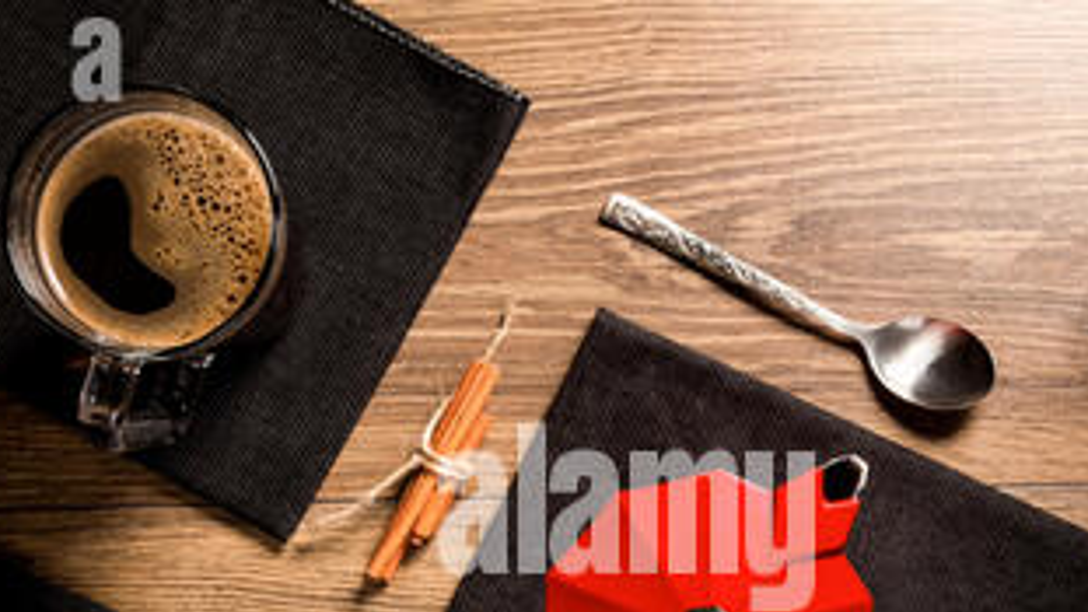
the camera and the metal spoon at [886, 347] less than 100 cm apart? yes
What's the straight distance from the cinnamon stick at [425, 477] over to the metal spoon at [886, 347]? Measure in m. 0.153 m or so.
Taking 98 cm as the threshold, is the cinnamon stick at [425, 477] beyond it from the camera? no
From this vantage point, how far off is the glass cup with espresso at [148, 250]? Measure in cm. Close to 65.7 cm.
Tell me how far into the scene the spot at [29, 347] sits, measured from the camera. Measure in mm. Its depth is about 685 mm.
